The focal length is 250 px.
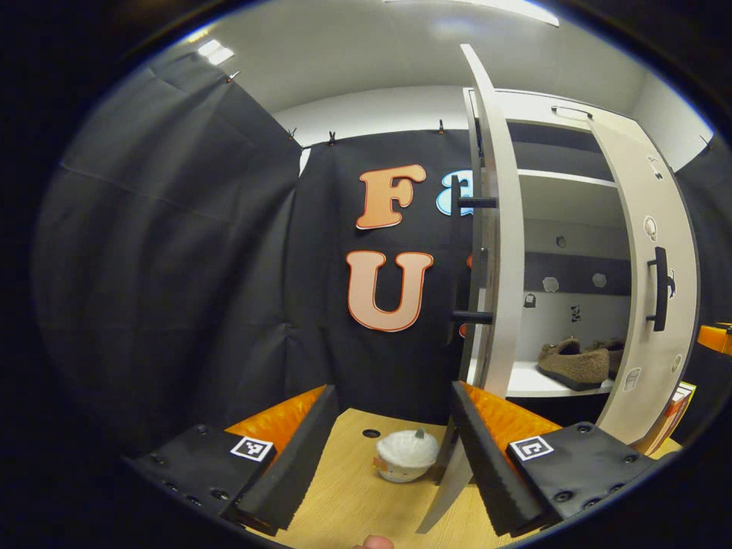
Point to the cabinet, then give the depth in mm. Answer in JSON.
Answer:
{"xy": [570, 197], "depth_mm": 388}

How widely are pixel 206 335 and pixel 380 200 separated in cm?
83.2

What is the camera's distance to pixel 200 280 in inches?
23.09

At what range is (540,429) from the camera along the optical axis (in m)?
0.066

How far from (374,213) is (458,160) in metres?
0.453

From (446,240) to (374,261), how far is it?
27.6cm

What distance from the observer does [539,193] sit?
41.7 cm

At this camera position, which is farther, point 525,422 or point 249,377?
point 249,377

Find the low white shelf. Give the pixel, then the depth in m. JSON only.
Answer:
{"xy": [525, 381], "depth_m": 0.369}

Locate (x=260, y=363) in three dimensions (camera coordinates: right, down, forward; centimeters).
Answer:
(-40.1, 36.9, 79.5)

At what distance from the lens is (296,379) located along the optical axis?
91.3 cm

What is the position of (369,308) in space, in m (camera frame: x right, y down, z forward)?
(0.011, 0.143, 0.898)

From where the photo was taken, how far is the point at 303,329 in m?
0.919

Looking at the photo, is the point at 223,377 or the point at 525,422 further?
the point at 223,377

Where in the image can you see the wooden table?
(340, 495)

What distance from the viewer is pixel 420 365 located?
2.618 ft

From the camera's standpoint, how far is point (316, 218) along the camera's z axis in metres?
0.972

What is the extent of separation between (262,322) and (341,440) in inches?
21.85

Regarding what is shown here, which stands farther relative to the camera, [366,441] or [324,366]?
[324,366]

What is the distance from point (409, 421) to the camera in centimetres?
79.4
